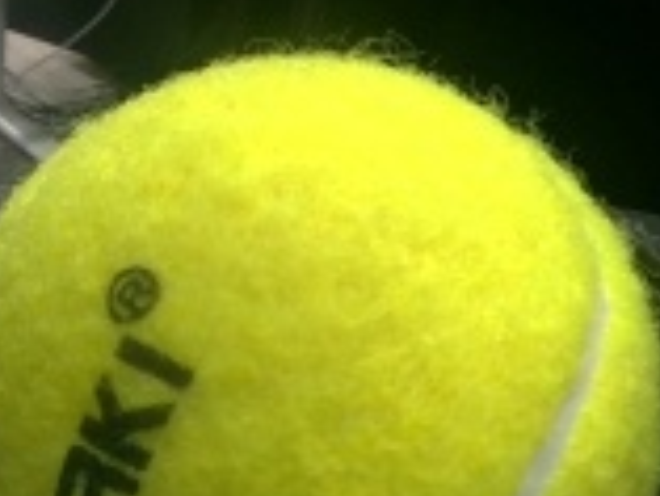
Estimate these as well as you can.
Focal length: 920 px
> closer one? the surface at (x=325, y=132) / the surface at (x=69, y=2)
the surface at (x=325, y=132)
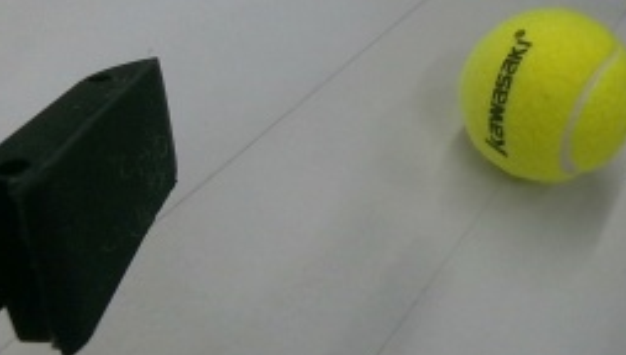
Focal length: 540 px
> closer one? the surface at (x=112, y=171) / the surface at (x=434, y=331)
the surface at (x=112, y=171)
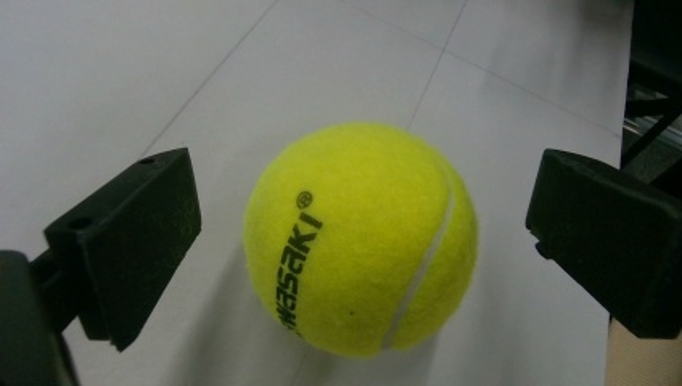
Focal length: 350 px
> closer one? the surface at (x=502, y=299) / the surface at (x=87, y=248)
the surface at (x=87, y=248)
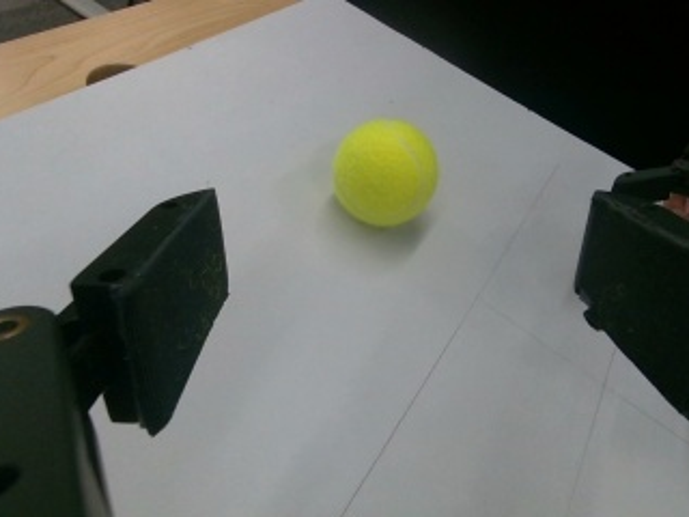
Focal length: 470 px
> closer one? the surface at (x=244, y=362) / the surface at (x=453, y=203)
the surface at (x=244, y=362)
